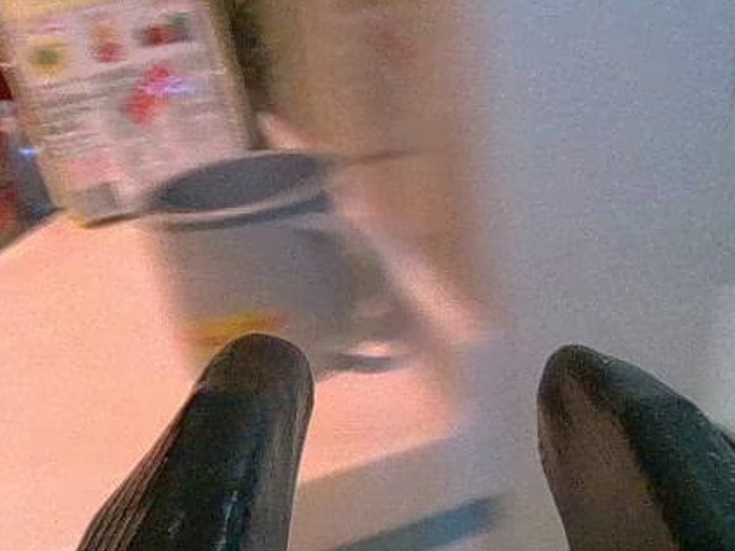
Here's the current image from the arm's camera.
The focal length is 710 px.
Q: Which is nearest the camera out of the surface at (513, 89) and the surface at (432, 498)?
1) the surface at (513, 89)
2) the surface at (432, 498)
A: 1
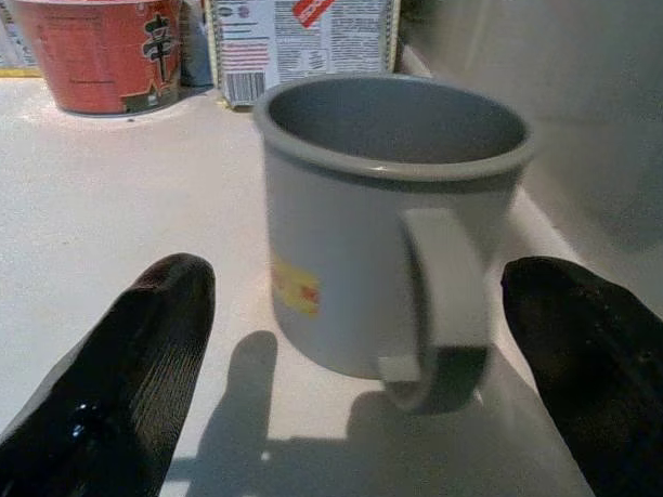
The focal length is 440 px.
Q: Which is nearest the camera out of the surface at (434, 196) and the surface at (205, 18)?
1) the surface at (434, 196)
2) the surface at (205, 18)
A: 1
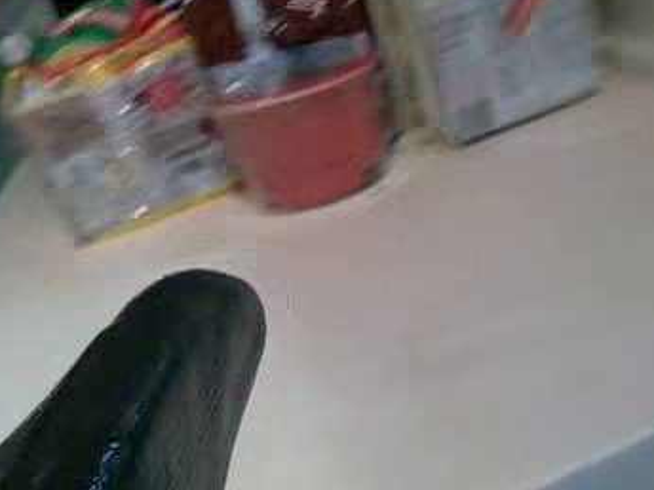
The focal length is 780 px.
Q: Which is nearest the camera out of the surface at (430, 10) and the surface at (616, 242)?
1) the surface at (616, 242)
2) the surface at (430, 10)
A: 1
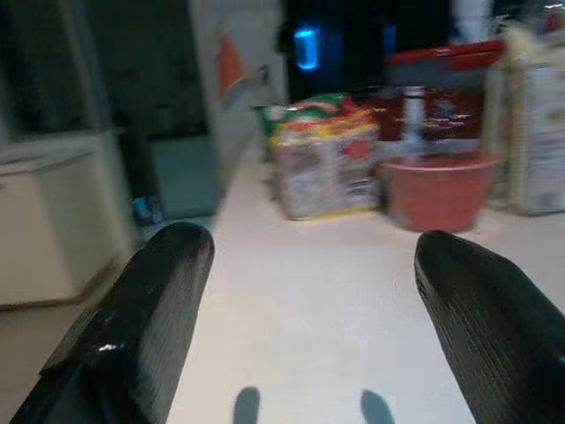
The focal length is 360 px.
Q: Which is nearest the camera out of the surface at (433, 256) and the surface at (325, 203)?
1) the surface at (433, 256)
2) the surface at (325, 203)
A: 1
